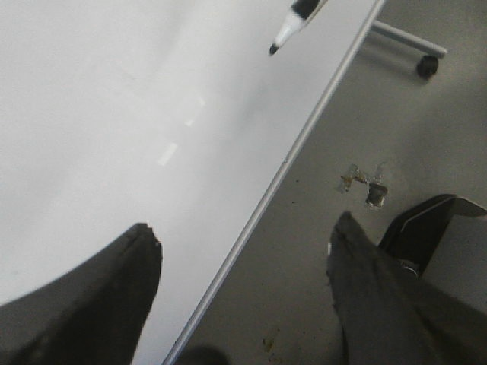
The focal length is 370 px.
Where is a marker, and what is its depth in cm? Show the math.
Location: (297, 20)
Edges: (286, 16), (300, 29)
Size in pixels = √((300 - 286)² + (29 - 16)²) = 19 px
Actual size ≈ 1.2 cm
Depth = focal length × actual size / size in pixels = 370 × 1.2 / 19 = 23.4 cm
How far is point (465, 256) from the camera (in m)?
0.75
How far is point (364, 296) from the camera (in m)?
0.09
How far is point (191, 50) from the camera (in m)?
0.35
